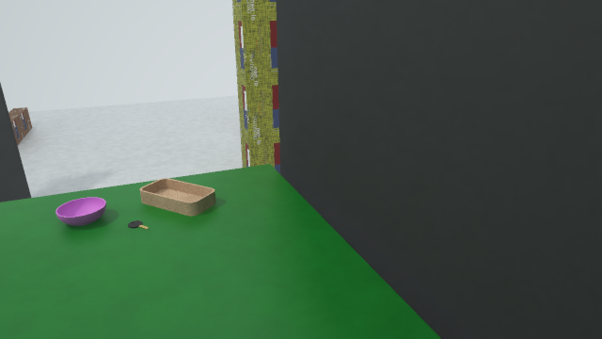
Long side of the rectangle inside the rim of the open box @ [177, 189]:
158 millimeters
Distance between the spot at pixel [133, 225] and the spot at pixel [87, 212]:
138 millimeters
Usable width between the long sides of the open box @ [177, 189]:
77 millimeters
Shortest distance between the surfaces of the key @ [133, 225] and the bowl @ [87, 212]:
63 millimeters
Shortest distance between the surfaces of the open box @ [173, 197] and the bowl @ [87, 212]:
77 millimeters
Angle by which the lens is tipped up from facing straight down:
69 degrees
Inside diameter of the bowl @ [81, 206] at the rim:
90 millimeters
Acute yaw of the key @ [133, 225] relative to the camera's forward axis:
60 degrees
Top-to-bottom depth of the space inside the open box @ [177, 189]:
26 millimeters
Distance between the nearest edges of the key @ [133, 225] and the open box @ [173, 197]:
68 millimeters
